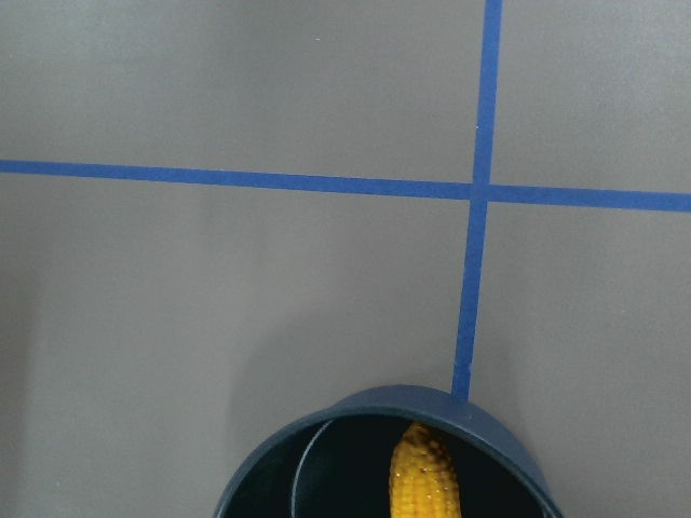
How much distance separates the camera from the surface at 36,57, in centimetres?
It's 39 centimetres away.
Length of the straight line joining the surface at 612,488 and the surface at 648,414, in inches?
approx 2 inches
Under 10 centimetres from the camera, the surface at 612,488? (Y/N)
N
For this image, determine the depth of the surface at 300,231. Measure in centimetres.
That's 32 centimetres.
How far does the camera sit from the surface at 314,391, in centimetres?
Close to 32 centimetres.
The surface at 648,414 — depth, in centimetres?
27 centimetres.
